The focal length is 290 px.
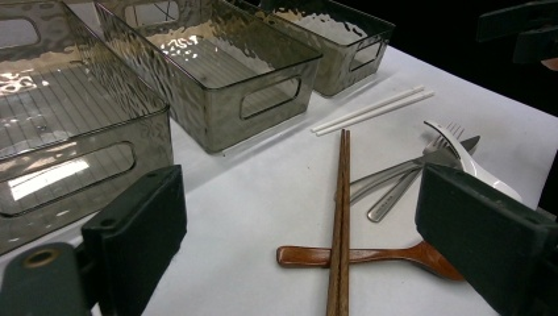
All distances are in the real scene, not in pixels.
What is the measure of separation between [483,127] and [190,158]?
0.407 metres

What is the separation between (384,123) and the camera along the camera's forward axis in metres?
0.379

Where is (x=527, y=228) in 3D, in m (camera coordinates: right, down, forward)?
(0.051, 0.015, 0.058)

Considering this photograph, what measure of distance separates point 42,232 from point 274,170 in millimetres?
189

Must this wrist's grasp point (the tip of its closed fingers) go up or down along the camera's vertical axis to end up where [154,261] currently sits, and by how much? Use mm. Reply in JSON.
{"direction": "down", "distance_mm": 21}

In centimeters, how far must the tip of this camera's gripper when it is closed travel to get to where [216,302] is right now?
13.2

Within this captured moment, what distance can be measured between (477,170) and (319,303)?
9.15 inches

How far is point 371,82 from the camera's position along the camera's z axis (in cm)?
45.3

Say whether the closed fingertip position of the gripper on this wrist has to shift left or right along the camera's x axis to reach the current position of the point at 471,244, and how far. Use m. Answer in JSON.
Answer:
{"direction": "right", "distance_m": 0.039}

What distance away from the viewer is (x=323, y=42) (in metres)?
0.360

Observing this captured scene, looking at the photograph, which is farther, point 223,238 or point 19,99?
point 19,99

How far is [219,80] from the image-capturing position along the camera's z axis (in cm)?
38.9

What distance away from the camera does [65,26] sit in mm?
343

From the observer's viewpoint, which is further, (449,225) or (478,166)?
(478,166)

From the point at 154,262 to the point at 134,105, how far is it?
238 millimetres

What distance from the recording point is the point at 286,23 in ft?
1.264

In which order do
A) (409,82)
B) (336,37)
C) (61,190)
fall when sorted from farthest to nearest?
(336,37) > (409,82) > (61,190)

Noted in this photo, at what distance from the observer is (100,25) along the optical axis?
372mm

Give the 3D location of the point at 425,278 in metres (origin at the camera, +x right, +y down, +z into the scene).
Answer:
(0.118, 0.097, 0.226)

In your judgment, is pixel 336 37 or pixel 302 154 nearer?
pixel 302 154

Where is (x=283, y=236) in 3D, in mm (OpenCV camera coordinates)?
(5, 65, 235)

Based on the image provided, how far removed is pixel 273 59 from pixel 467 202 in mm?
342

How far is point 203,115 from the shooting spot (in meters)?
0.259

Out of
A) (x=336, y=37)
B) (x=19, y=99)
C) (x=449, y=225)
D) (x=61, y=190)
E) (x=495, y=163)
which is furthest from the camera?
(x=336, y=37)

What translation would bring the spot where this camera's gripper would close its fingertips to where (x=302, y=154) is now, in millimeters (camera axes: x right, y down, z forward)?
(16, -10, 197)

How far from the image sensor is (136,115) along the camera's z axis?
11.24 inches

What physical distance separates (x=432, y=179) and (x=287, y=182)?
19.9cm
